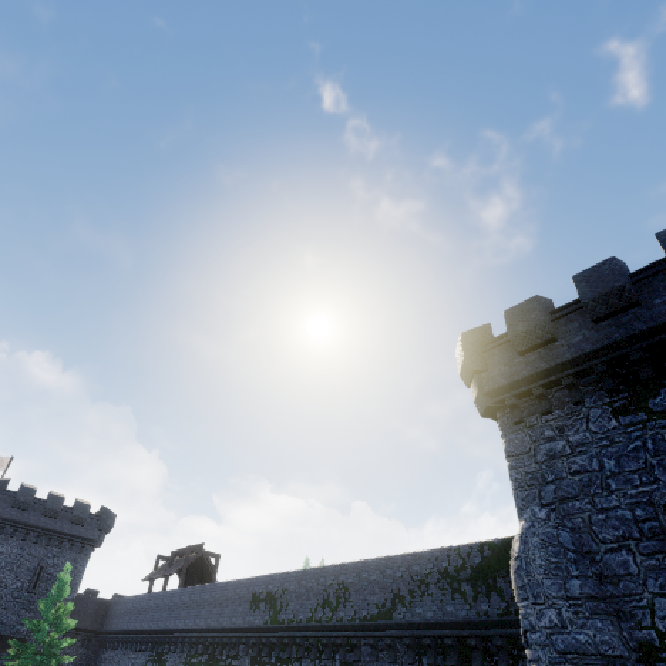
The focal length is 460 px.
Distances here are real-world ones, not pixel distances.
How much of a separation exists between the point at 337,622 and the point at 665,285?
19.1 m

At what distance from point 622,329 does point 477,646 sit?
1203 centimetres

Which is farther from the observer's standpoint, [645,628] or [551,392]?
[551,392]

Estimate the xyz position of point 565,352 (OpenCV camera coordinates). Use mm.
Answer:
(7501, 580, 15717)

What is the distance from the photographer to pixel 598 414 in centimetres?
1460

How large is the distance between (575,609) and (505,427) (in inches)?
222

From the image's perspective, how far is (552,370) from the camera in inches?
622

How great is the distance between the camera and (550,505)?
14478 millimetres

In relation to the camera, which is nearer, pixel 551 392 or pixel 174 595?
pixel 551 392

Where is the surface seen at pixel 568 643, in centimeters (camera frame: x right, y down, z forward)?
(568, 759, 1209)

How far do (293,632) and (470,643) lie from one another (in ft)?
33.8

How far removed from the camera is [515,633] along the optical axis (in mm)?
16210

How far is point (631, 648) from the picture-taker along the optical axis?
11.7 metres

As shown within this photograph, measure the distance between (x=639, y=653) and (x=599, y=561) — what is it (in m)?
1.98

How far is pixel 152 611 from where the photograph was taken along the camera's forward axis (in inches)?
1394

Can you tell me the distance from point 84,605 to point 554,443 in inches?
1788

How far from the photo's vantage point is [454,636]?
17.7 m

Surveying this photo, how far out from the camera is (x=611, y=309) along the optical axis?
14.9 m

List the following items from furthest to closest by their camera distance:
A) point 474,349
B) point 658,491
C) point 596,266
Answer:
point 474,349
point 596,266
point 658,491

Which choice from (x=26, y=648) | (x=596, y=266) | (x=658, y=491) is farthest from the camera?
(x=26, y=648)

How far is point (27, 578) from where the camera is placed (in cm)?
3732

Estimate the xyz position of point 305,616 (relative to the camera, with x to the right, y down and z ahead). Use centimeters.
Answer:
(-154, 1414, 2336)

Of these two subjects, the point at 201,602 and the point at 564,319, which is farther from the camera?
the point at 201,602
